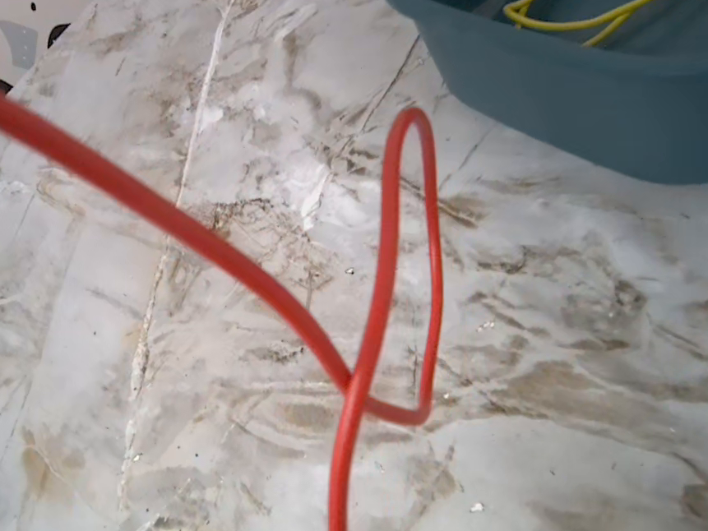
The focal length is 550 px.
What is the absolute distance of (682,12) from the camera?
0.732 feet

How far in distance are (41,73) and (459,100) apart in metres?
0.395

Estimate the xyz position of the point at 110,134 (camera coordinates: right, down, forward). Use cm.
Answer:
(-16.9, -8.3, 37.9)

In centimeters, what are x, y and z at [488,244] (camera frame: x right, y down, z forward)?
(5.0, -0.7, 21.8)

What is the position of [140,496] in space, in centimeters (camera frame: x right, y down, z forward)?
(-9.5, 9.6, 23.3)

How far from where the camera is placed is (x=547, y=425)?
0.589ft

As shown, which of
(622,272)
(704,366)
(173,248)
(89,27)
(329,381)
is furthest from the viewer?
(89,27)

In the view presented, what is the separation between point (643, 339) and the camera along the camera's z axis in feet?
0.591

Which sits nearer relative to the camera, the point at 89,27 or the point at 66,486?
the point at 66,486

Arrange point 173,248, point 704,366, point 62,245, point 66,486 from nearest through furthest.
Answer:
point 704,366 < point 66,486 < point 173,248 < point 62,245

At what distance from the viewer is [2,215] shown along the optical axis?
15.73 inches

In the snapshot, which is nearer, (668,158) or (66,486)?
(668,158)

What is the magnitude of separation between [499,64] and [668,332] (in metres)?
0.095

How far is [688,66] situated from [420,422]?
123mm

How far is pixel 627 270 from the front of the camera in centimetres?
19.2

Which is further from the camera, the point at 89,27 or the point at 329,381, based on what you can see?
the point at 89,27

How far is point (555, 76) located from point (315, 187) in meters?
0.128

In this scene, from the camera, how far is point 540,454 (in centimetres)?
17.6

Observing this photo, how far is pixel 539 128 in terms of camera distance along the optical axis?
0.700ft

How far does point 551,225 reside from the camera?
211 millimetres

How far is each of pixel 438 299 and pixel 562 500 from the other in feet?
0.258

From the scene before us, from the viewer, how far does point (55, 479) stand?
0.845 feet

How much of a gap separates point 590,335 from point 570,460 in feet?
0.128
